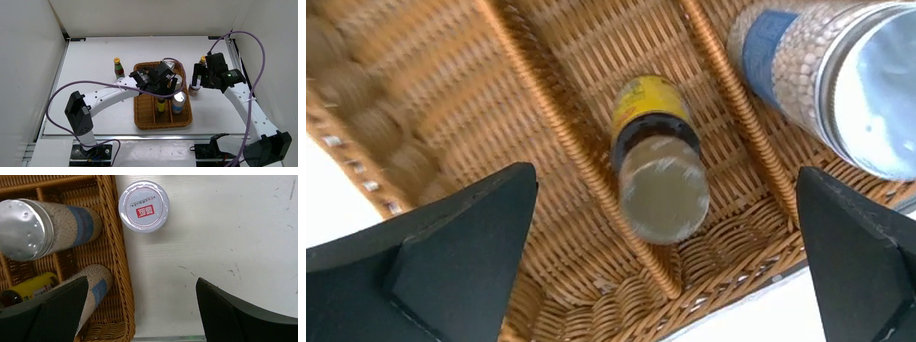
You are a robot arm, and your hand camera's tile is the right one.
Give me the fingertip distance to the small brown yellow-labelled bottle at pixel (658,174).
The small brown yellow-labelled bottle at pixel (658,174) is 4 mm away.
